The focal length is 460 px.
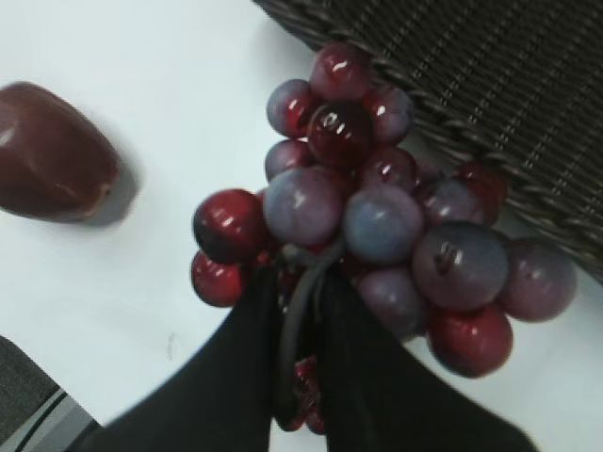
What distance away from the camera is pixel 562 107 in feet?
0.828

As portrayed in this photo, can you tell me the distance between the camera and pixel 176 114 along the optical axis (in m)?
0.297

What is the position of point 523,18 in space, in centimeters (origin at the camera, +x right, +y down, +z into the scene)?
(12.3, -10.7, 26.1)

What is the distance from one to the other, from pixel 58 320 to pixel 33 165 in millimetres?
117

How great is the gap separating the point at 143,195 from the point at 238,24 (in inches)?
4.88

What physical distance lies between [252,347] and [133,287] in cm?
23.6

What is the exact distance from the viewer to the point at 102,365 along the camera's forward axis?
298 millimetres

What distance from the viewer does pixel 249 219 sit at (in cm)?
12.1

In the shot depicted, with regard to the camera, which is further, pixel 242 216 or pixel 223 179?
pixel 223 179

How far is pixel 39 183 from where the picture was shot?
0.779ft

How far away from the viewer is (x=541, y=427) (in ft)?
0.802

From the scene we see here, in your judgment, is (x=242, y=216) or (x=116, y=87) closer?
(x=242, y=216)

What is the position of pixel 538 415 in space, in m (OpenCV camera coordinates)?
(0.123, 0.108, 0.244)

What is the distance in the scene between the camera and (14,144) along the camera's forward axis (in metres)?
0.228

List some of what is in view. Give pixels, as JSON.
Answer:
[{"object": "grape", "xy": [377, 227]}, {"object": "black basket", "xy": [490, 104]}]

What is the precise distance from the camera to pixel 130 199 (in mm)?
297

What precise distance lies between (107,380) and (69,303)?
0.181ft

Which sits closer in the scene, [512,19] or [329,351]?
[329,351]
